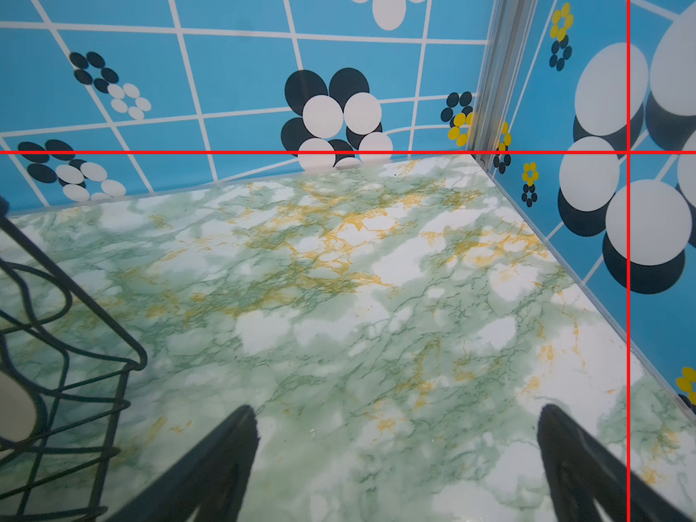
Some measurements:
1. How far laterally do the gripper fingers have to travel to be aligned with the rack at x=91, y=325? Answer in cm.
Left 25.9 centimetres.
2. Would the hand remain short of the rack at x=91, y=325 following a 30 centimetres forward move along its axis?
No.
